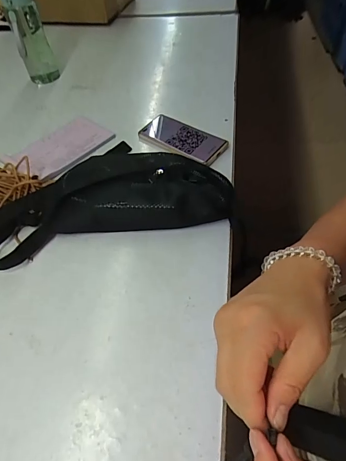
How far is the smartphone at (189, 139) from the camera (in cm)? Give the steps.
Edges: (145, 124), (220, 154)
Physical size parallel to the image plane ≈ 15.4 cm
Apparent size = √((220 - 145)² + (154 - 124)²) = 81 px
Focal length ≈ 330 px
Depth = focal length × physical size / apparent size = 330 × 15.4 / 81 = 62.7 cm
